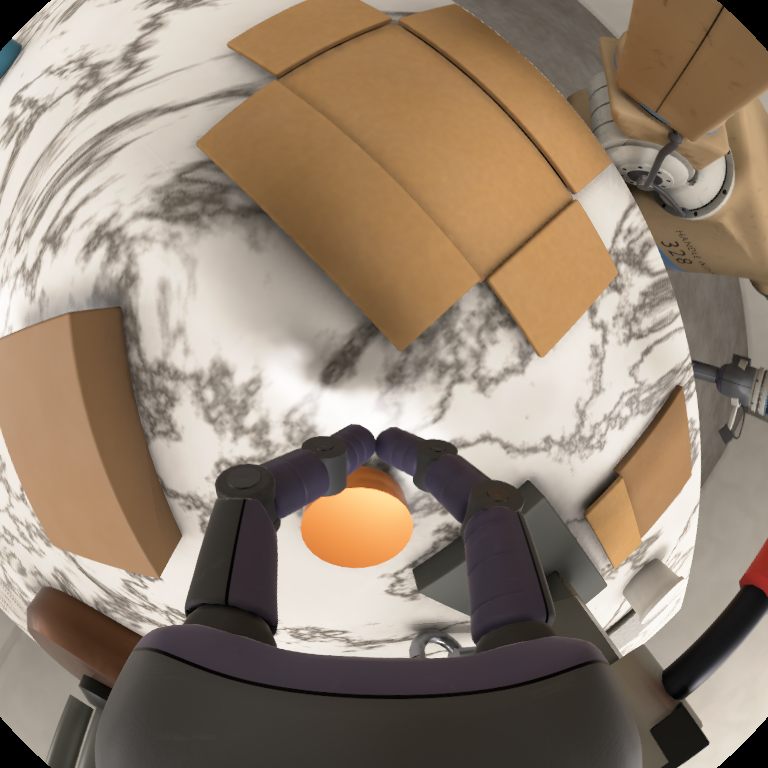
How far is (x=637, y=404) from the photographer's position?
0.691 feet

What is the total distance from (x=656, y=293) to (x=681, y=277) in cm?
188.1

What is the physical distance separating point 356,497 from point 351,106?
0.741ft

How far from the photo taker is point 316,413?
176mm

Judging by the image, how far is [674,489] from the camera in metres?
0.251

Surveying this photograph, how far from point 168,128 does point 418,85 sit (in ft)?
0.530

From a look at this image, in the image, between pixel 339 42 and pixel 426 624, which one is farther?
pixel 426 624

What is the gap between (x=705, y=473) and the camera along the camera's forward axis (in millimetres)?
1721

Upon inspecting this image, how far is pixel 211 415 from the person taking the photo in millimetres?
168

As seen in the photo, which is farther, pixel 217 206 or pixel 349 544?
pixel 349 544

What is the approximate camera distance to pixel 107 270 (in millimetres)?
133

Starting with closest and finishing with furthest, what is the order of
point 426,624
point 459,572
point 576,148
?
1. point 576,148
2. point 459,572
3. point 426,624

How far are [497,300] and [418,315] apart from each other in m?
0.055

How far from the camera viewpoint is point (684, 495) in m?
0.280

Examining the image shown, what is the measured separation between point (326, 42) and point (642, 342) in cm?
32.3

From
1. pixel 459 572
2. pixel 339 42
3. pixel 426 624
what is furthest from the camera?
pixel 426 624

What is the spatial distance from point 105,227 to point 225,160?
10.2 centimetres

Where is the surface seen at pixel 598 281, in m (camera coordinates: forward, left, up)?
(0.161, -0.143, 0.068)

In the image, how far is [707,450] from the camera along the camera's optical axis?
1.617 metres

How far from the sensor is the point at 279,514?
87 millimetres

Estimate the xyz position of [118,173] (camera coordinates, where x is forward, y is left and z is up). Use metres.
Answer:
(0.115, 0.179, 0.142)

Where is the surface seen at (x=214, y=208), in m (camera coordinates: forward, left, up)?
(0.136, 0.097, 0.100)

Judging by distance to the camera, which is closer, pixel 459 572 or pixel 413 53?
pixel 413 53
